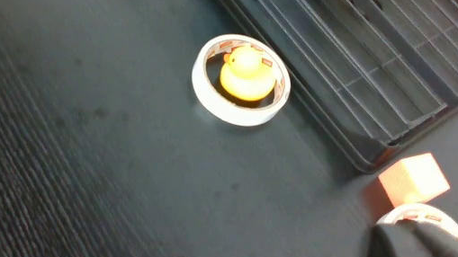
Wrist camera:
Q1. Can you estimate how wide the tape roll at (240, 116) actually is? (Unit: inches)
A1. Approximately 3.5 inches.

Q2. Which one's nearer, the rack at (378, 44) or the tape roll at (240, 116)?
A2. The tape roll.

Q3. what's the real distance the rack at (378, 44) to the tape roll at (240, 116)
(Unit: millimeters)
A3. Approximately 211 millimeters.

